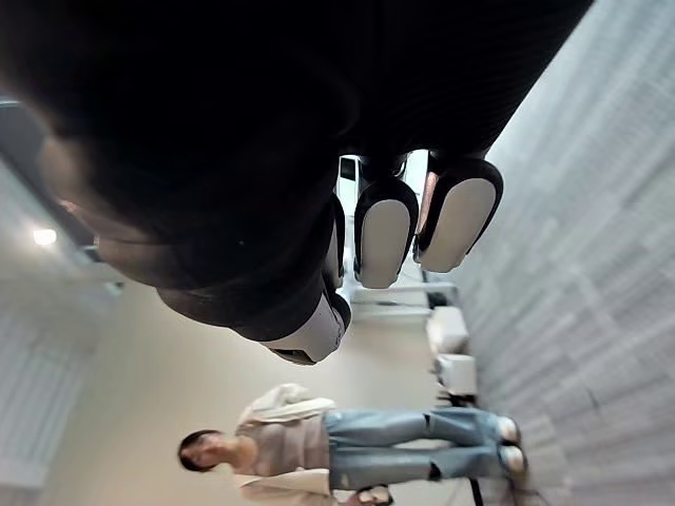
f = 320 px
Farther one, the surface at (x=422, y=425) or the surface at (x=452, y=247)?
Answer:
surface at (x=422, y=425)
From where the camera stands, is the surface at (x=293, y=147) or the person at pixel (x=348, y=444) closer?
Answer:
surface at (x=293, y=147)
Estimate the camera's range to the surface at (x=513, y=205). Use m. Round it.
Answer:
1.1
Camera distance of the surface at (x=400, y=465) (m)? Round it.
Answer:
1.3
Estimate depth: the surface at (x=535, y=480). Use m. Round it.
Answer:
1.2
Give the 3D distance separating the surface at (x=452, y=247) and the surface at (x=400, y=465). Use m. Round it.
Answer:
1.5
